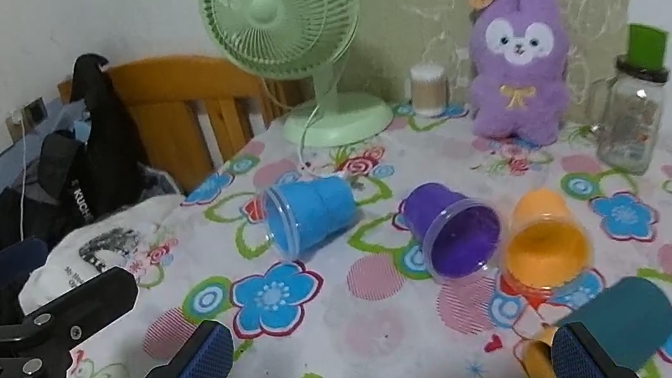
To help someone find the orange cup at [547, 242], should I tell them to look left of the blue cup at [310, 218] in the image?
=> no
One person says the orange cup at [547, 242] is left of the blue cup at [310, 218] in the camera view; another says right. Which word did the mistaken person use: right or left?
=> left
